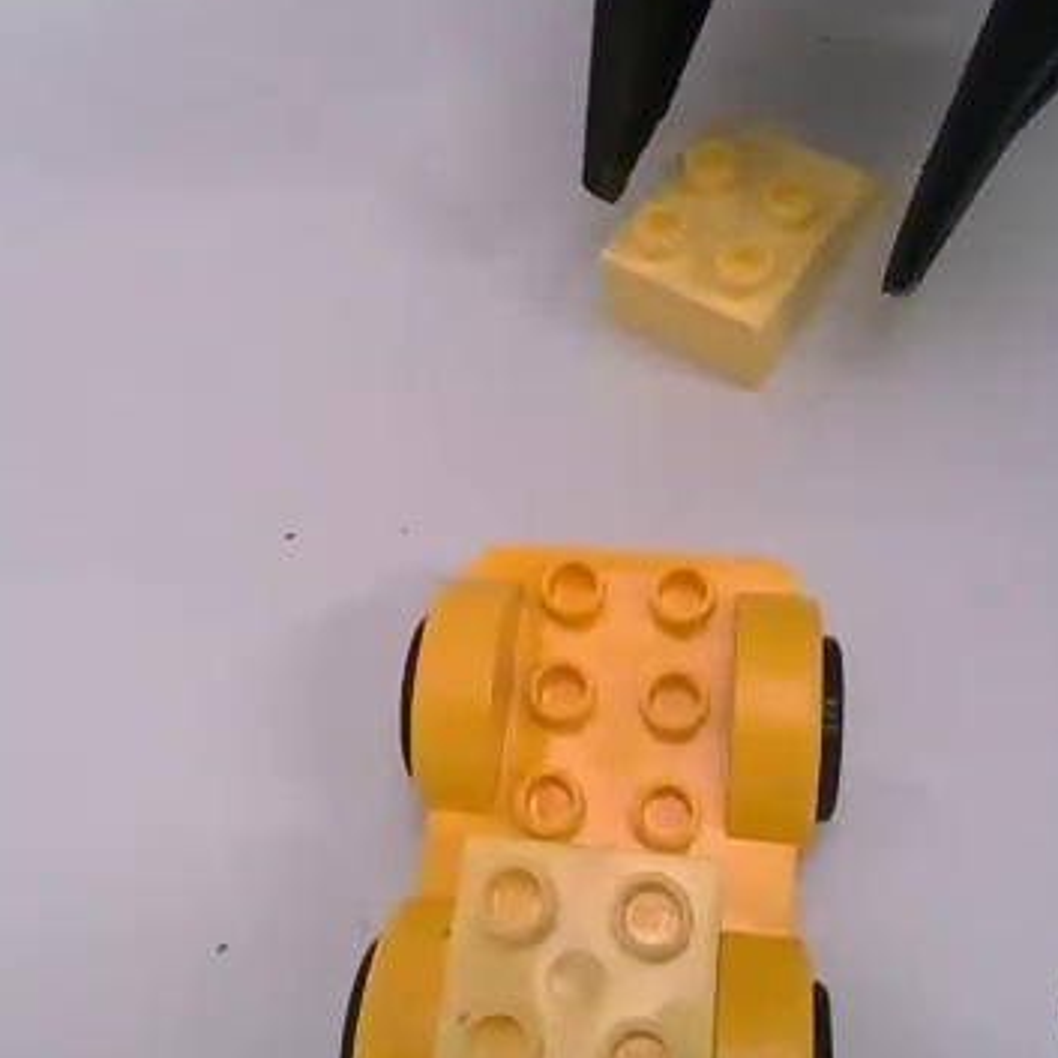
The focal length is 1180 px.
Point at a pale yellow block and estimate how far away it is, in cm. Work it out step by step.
Pixel: (720, 265)
Edges: (671, 347), (785, 143)
Size in pixels = sqrt((785 - 671)^2 + (347 - 143)^2) = 234 px
Actual size: about 4.1 cm
Depth = focal length * actual size / size in pixels = 1180 * 4.1 / 234 = 20.7 cm
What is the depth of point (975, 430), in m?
0.20
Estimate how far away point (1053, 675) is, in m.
0.18
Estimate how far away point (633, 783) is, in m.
0.16
